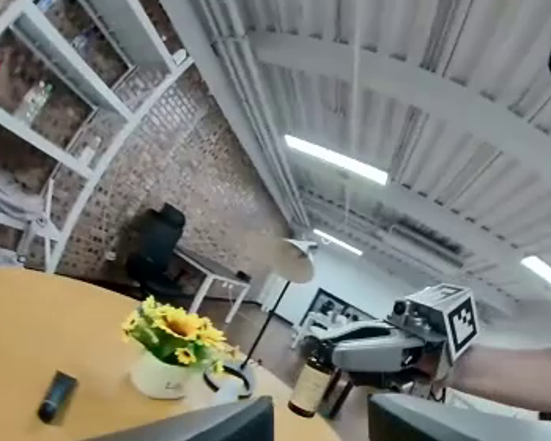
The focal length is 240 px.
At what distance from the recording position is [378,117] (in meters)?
2.381

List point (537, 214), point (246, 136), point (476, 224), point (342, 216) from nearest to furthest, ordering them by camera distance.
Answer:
point (537, 214), point (476, 224), point (246, 136), point (342, 216)

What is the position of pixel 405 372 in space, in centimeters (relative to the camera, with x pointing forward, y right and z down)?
(20.7, 14.5, 17.1)

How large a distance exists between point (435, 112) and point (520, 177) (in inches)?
46.33

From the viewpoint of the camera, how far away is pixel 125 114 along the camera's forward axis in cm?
140.2

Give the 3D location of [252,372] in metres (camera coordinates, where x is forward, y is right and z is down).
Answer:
(0.658, -0.089, 0.473)

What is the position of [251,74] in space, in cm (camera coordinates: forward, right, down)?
(247.7, -29.7, -155.9)

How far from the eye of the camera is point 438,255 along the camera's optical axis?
3.226m

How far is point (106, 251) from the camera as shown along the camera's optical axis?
2.254 meters

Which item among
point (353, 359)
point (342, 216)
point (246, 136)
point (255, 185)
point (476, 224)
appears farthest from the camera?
point (342, 216)

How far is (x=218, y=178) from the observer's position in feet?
11.083

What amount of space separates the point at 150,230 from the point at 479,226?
390.0 centimetres

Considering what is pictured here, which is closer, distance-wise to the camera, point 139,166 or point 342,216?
point 139,166

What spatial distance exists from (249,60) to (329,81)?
0.823 metres

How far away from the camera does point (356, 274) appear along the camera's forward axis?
491.3cm

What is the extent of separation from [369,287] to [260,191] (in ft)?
9.905

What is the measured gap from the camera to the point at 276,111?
3.311 meters

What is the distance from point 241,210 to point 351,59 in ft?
9.543

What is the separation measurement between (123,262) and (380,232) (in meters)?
3.822

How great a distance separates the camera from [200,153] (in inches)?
115.28

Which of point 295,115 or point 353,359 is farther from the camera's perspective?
point 295,115

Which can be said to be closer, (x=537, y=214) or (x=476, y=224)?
(x=537, y=214)

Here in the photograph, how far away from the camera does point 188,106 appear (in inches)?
98.07
